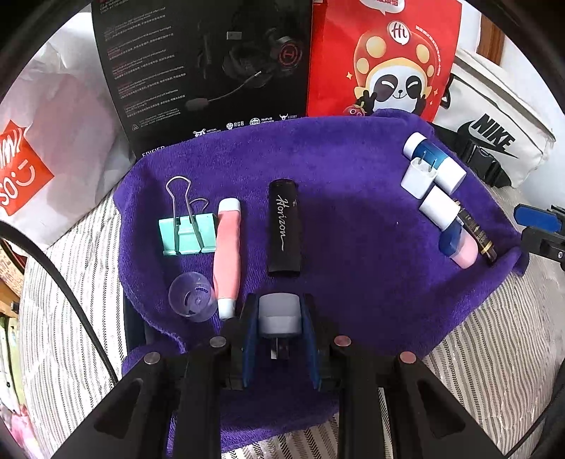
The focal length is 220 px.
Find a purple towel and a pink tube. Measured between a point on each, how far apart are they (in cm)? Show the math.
Purple towel: pixel (375, 271), depth ≈ 13.7 cm
Pink tube: pixel (226, 257), depth ≈ 13.0 cm
Difference in the image plane ≈ 9.9 cm
Depth difference = 13.7 - 13.0 = 0.7 cm
Total distance = √(difference in the image plane² + depth difference²) = √(9.9² + 0.7²) = 9.9 cm
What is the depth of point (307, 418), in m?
0.090
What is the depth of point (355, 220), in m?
0.160
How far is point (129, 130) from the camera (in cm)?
16.4
